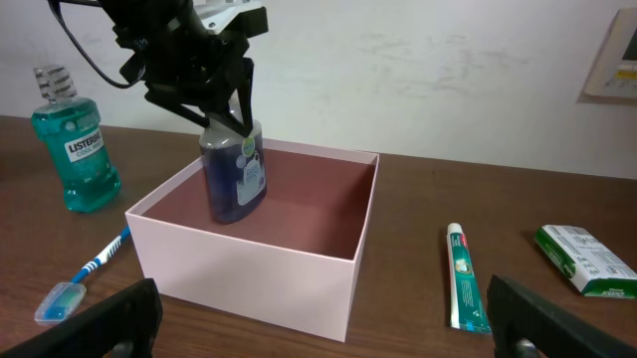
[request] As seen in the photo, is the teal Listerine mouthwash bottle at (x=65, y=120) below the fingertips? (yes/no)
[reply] No
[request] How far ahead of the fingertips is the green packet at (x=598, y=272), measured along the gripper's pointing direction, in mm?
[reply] 178 millimeters
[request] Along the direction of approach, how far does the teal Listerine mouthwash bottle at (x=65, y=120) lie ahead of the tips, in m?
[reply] 0.284 meters
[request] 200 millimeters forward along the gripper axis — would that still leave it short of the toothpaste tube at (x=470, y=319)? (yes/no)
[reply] No
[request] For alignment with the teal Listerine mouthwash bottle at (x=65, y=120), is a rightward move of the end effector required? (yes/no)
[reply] No
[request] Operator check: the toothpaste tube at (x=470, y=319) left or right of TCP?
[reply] Right
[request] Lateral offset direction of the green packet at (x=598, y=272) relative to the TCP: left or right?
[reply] Right
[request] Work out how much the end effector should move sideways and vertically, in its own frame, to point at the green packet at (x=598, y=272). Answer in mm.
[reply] 277 millimeters right, 145 millimeters down
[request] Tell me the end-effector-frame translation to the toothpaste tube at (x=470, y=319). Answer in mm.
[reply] 136 millimeters right, 161 millimeters down, 135 millimeters forward
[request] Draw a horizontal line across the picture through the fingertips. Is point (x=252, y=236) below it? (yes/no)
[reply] No
